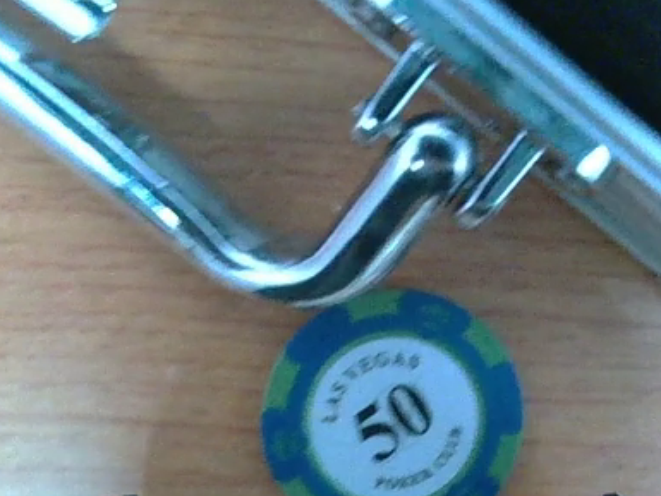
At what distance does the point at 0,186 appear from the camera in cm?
10.0

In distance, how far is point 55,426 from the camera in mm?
101

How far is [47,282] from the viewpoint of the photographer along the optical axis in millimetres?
100

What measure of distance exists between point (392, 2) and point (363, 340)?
49 mm

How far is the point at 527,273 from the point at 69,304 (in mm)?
69

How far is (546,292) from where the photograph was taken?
0.338 feet

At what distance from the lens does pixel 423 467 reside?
0.101m

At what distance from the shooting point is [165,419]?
0.101m

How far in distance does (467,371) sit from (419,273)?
0.66 inches

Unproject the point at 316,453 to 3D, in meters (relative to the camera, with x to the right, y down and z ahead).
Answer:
(-0.002, 0.031, 0.100)

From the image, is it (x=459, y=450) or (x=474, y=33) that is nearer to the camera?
(x=474, y=33)

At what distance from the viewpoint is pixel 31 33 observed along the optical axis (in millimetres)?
98

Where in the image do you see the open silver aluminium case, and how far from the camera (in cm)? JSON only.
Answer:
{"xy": [620, 170], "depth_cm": 7.3}

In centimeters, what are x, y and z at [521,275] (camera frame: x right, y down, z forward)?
(3.0, 0.4, 10.3)

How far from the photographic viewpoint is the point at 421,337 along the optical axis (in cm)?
10.1

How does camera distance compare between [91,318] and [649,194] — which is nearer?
[649,194]

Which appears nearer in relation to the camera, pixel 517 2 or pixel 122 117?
pixel 517 2

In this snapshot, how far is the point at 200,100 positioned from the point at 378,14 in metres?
0.037
